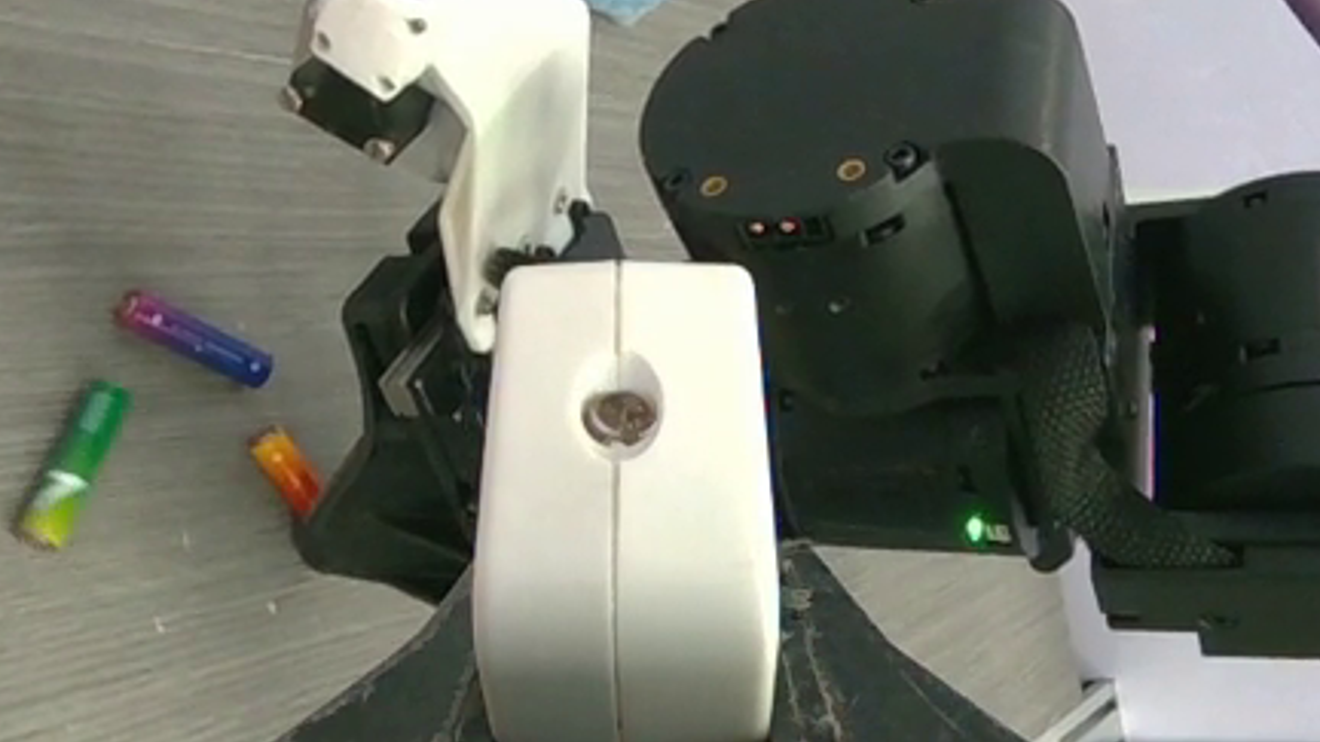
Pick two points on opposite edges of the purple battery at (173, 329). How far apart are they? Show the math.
True size ≈ 4.3 cm
Opposite edges: (119, 302), (267, 376)
Size in the image = sqrt((267 - 119)^2 + (376 - 302)^2) = 165 px
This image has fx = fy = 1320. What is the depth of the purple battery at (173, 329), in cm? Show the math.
Depth = focal length * true size / size in the image = 1320 * 4.3 / 165 = 34.4 cm
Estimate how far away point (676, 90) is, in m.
0.215
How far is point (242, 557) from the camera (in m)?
0.356
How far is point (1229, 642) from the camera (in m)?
0.236
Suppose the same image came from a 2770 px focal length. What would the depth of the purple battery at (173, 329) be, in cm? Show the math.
Depth = focal length * true size / size in the image = 2770 * 4.3 / 165 = 72.2 cm
